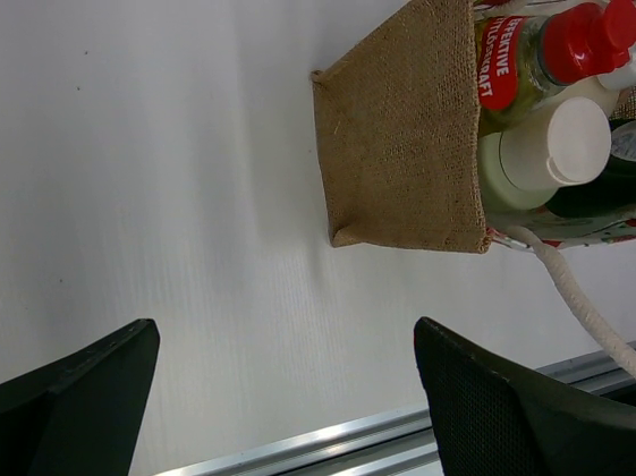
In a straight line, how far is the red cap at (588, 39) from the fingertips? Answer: 17.1 centimetres
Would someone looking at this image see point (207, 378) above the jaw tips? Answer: no
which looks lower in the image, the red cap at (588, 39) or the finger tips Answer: the finger tips
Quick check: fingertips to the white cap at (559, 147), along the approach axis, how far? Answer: 12.3 centimetres
